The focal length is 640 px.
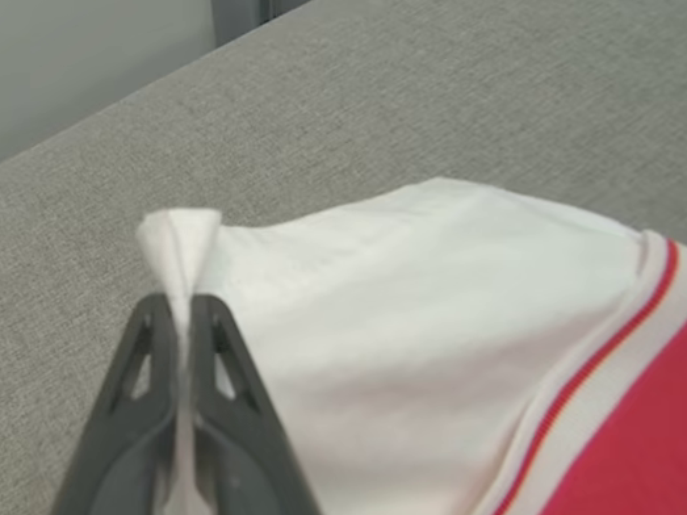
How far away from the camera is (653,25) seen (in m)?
0.293

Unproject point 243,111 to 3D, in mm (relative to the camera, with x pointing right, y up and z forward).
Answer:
(-40, 60, 260)

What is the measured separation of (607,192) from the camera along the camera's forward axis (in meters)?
0.241

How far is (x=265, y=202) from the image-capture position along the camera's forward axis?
23.1cm

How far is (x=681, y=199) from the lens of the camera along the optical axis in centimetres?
24.0

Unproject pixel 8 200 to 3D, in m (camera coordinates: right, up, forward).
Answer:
(-0.129, 0.023, 0.231)

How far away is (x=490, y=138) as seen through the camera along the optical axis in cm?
25.3

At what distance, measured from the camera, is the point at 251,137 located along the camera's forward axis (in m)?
0.251

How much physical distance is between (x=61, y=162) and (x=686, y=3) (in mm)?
269

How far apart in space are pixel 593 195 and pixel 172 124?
156 millimetres

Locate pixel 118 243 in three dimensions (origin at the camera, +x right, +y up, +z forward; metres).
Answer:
(-0.078, 0.005, 0.217)

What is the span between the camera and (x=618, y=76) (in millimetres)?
274

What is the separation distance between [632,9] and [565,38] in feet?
0.116

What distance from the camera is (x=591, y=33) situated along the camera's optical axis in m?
0.289

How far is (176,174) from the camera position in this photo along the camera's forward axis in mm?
238
